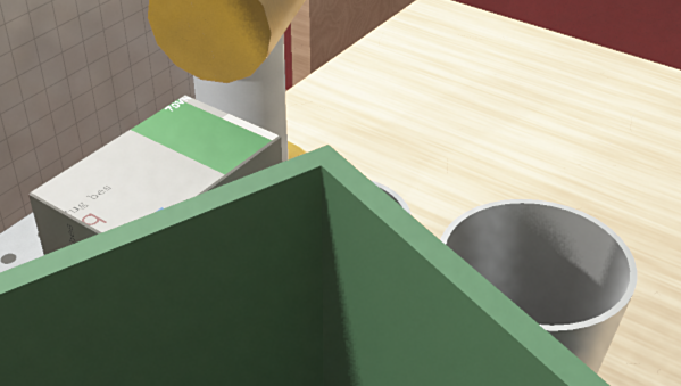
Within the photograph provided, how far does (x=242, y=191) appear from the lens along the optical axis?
298mm

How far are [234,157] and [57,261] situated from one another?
136 millimetres

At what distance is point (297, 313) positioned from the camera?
0.342 meters

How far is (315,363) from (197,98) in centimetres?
25.2

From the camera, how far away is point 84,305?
0.925 ft

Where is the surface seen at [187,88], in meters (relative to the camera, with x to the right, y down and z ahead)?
(-0.159, -0.108, 0.990)

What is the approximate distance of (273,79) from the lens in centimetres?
55.5

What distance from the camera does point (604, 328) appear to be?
1.344ft

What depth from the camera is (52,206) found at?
0.374 meters

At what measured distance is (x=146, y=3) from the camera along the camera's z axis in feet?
2.937

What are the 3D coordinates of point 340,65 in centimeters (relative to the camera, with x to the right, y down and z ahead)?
(0.0, -10.5, 79.2)

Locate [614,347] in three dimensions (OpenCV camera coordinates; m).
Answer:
(0.154, 0.087, 0.547)

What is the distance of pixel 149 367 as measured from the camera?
31.2 centimetres

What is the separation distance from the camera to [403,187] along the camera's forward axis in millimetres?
663
